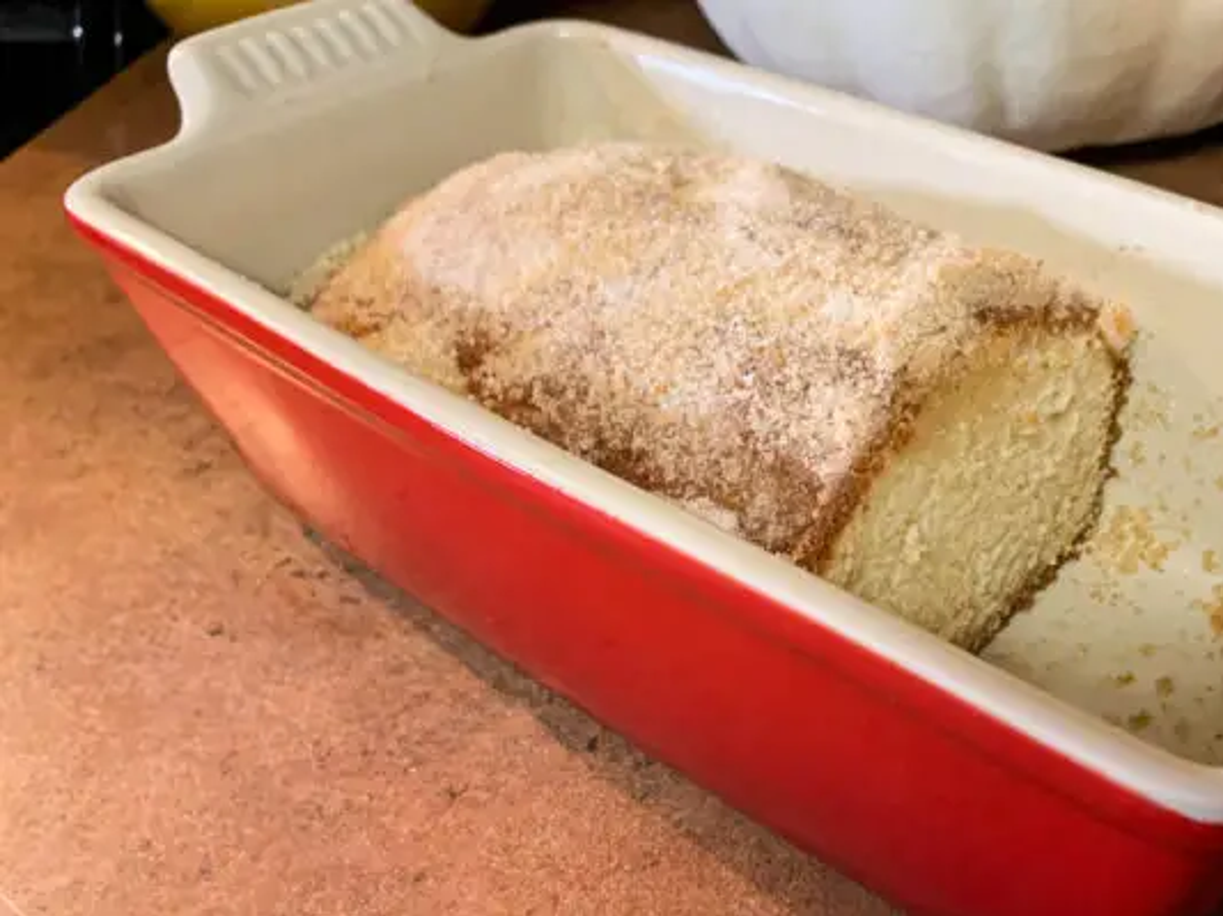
The bread loaf at (765, 363) lies at roughly 34 cm from the camera.
The camera sees pixel (505, 464) at a depth of 29 cm.
Of pixel (1171, 33) and pixel (544, 356), the shallower in depth is pixel (544, 356).
Pixel (1095, 678) is at a depth of 36 cm.
